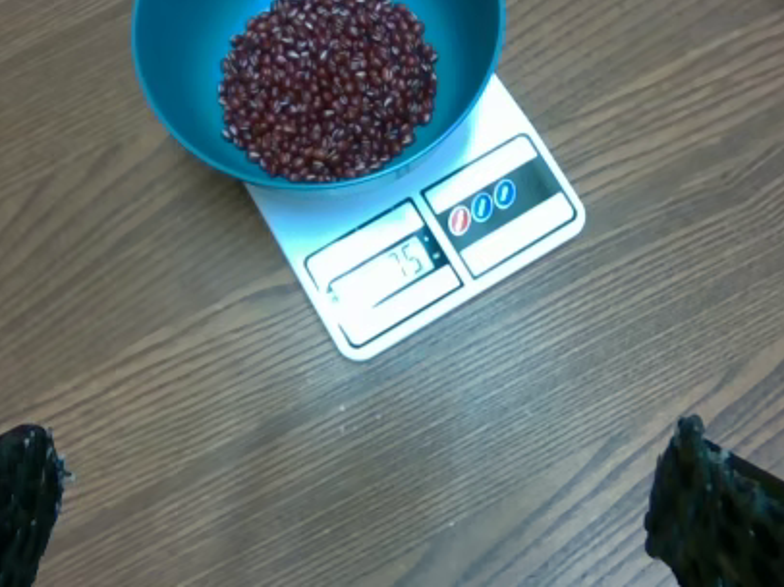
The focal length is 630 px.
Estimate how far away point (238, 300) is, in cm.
35.3
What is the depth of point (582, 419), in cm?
32.7
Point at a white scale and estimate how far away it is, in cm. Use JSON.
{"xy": [398, 246], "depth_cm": 33.6}
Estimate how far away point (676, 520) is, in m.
0.090
